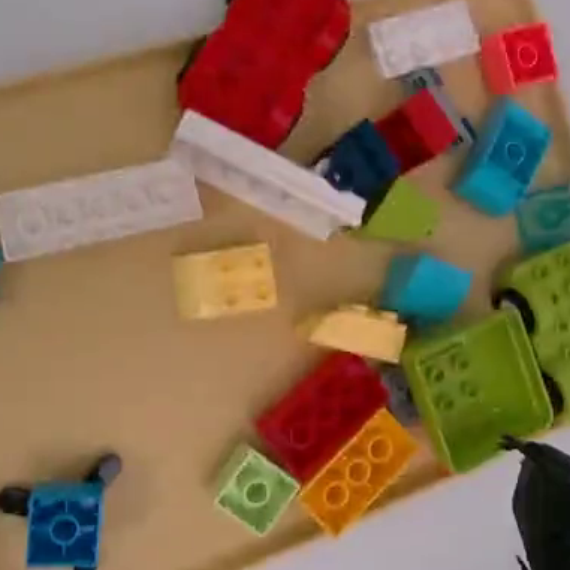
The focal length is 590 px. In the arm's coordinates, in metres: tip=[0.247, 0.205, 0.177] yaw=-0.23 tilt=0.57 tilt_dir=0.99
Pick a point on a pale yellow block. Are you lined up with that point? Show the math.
Pale yellow block: pixel (228, 282)
Where the gripper would land: (146, 364)
Gap right in the picture ≈ 0.037 m
Gap up in the picture ≈ 0.042 m
Picture right, in the arm's axes = (cos(yaw), sin(yaw)) = (cos(-0.23), sin(-0.23)) = (0.974, -0.228)
Picture up, in the arm's axes = (-sin(yaw), cos(yaw)) = (0.228, 0.974)
Move = gap right × picture right + gap up × picture up = 0.037 × (0.974, -0.228) + 0.042 × (0.228, 0.974) = (0.046, 0.032) m
Goal = tip + move = (0.247, 0.205) + (0.046, 0.032) = (0.293, 0.237) m
Length of the move = √(0.046² + 0.032²) = 0.056 m
Lined up (within 0.02 m)? 0.056 ≥ 0.02, so no
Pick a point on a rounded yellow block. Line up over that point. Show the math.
Rounded yellow block: pixel (355, 332)
Where the gripper would land: (146, 364)
Gap right in the picture ≈ 0.099 m
Gap up in the picture ≈ 0.016 m
Picture right, in the arm's axes = (cos(yaw), sin(yaw)) = (cos(-0.23), sin(-0.23)) = (0.974, -0.228)
Picture up, in the arm's axes = (-sin(yaw), cos(yaw)) = (0.228, 0.974)
Move = gap right × picture right + gap up × picture up = 0.099 × (0.974, -0.228) + 0.016 × (0.228, 0.974) = (0.100, -0.007) m
Goal = tip + move = (0.247, 0.205) + (0.100, -0.007) = (0.347, 0.198) m
Length of the move = √(0.100² + (-0.007)²) = 0.100 m
Lined up before moving (within 0.02 m)? 0.100 ≥ 0.02, so no
